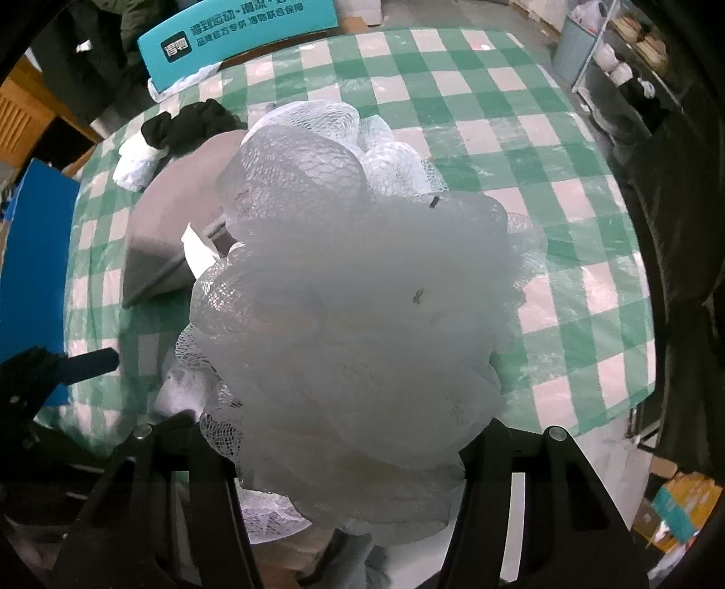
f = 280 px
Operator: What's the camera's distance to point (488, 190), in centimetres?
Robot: 17.6
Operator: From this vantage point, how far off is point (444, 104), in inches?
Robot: 7.6
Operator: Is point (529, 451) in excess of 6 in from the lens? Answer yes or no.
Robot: No.
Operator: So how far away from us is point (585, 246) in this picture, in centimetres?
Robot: 15.0
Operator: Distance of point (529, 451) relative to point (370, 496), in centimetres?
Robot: 5.0
